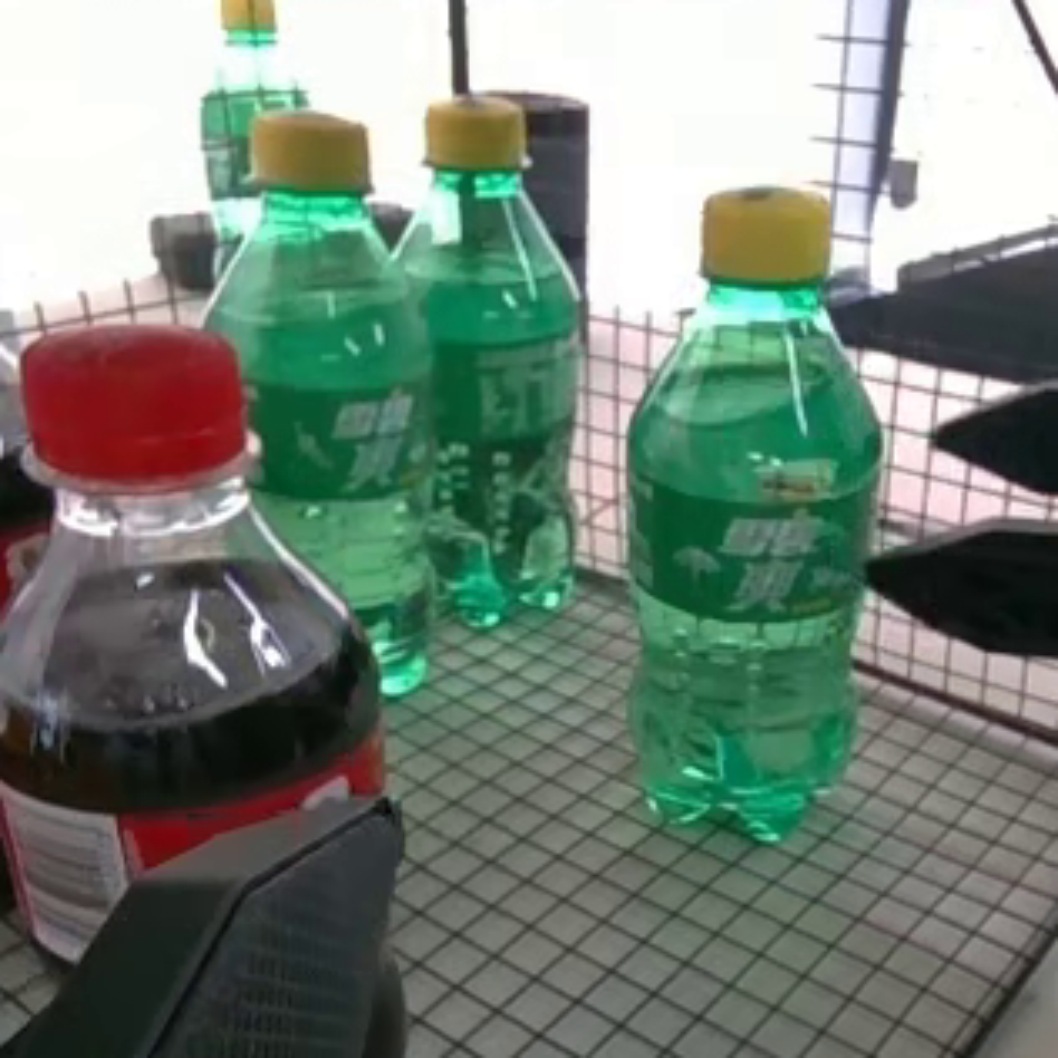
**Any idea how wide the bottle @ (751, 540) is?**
5.8 cm

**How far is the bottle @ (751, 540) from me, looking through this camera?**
29.8 cm

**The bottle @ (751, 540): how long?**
15.9 cm

